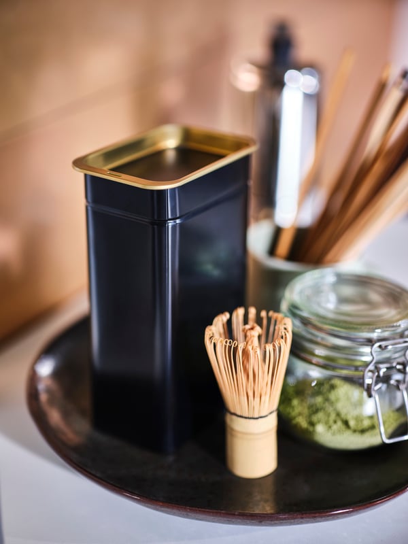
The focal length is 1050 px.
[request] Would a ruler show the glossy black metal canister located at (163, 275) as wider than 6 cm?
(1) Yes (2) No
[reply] 1
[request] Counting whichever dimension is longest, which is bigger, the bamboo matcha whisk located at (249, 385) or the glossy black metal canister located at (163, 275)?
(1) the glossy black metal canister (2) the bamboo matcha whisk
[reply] 1
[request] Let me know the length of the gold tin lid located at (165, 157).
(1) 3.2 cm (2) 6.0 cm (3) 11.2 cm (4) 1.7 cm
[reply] 3
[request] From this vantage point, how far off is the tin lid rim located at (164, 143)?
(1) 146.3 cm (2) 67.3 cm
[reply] 2
